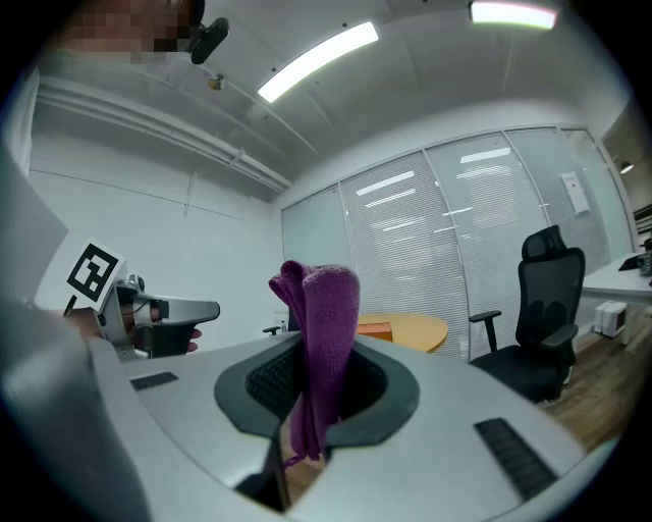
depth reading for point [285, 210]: 254 cm
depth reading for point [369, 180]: 179 cm
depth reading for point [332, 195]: 208 cm
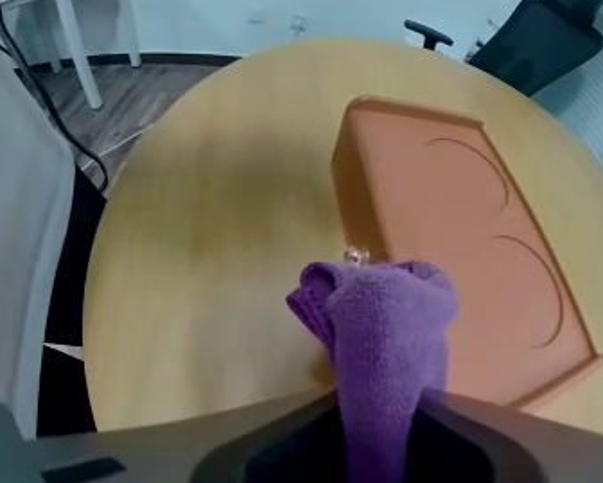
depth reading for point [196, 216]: 24 cm
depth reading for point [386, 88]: 39 cm
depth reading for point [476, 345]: 12 cm
